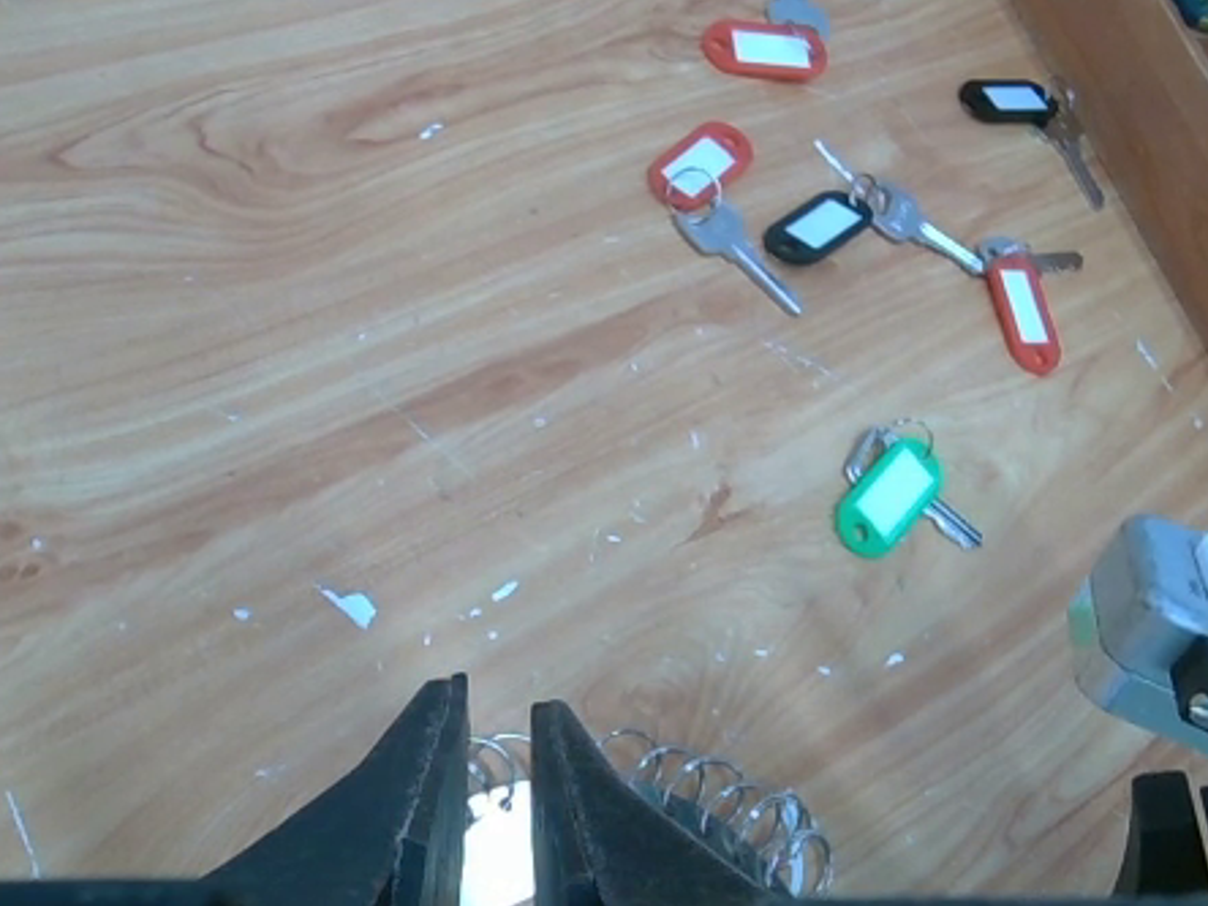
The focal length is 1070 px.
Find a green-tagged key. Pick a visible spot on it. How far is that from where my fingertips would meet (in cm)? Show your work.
Where the fingertips would meet: pixel (493, 716), depth ~ 14.9 cm
Green-tagged key: pixel (896, 491), depth ~ 33.7 cm
Forward = object depth - fingertip depth = 33.7 - 14.9 = 18.8 cm
Right of the fingertips ~ 12.7 cm
Down from the fingertips ~ -4.8 cm
Total distance = sqrt(forward**2 + right**2 + down**2) = sqrt(18.8**2 + 12.7**2 + (-4.8)**2) = 23.2 cm
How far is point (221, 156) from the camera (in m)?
0.307
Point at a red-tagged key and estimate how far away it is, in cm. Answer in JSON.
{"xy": [757, 50], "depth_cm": 38.7}
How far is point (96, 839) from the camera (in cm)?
23.9
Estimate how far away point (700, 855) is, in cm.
9.0
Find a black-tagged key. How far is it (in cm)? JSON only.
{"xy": [828, 219], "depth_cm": 36.8}
